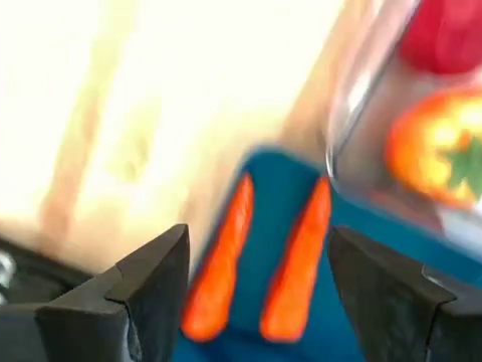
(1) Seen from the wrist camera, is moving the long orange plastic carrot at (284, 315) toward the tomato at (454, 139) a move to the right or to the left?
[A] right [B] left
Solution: [A]
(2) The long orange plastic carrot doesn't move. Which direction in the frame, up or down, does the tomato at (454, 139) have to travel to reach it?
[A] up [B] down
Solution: [B]
